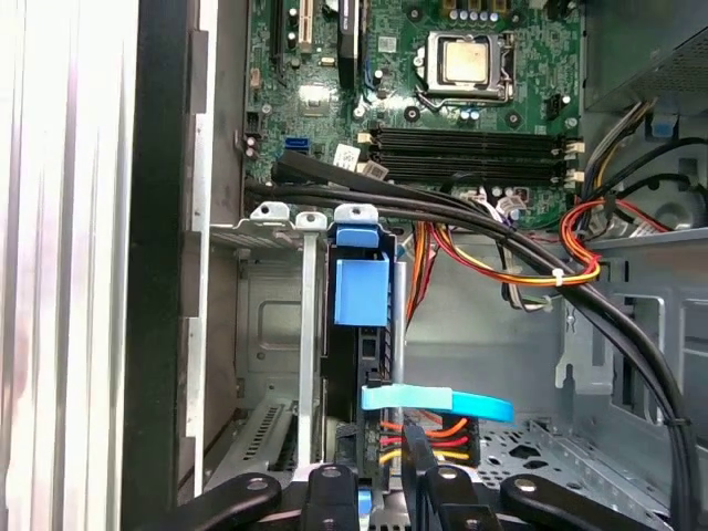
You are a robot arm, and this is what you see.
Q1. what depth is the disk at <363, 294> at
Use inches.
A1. Depth: 6.8 inches.

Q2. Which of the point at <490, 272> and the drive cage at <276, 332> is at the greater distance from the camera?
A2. The more distant is the drive cage at <276, 332>.

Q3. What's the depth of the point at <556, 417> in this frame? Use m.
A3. It's 0.332 meters away.

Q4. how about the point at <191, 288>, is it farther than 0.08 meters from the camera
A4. Yes.

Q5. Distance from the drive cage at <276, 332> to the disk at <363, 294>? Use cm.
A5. The distance is about 16.7 centimeters.

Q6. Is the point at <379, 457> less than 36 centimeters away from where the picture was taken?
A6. Yes.

